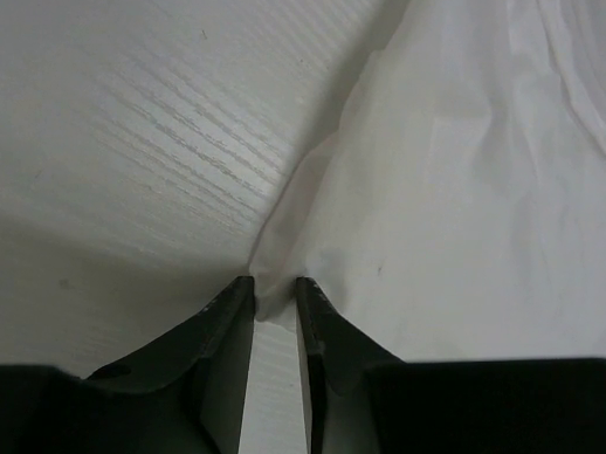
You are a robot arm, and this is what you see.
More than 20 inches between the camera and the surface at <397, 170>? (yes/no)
no
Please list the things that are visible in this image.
White cloth, pale surface, dark gripper fingers
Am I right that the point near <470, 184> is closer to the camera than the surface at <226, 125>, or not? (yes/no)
no
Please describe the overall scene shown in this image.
A white piece of cloth with soft folds lies across a pale, grained surface. Two dark gripper fingers reach in from the bottom of the view, with their tips at a corner of the cloth. The lighting is dim, and shadows fall on the surface.
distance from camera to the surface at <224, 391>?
4.3 inches
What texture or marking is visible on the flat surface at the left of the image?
Faint diagonal wood-grain-like lines
